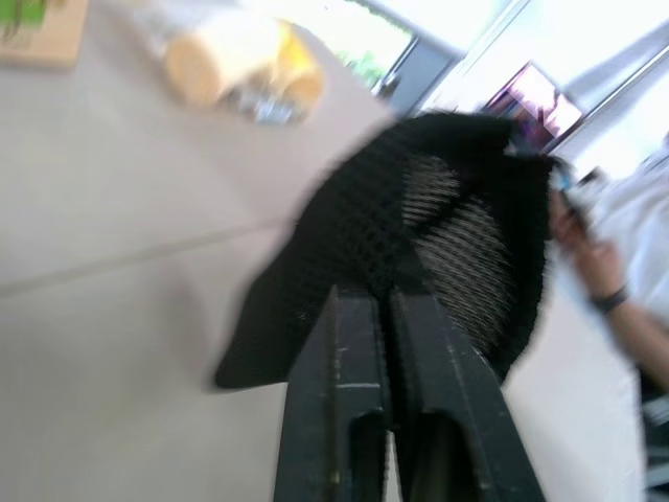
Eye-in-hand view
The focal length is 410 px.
1. Tell me how far into the scene the person at pixel [617, 282] sits, measured from the camera. I need it in metres.
0.795 metres
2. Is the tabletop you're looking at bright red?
No, it's pale.
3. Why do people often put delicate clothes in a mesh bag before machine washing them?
It protects them from snagging and stretching while still letting water and soap through.
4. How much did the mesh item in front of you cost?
Can't tell from the photo.
5. What's the distance between the surface at [27, 64] and the person at pixel [617, 282]? I need it in metres.
0.939 metres
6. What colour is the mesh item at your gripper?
Black.
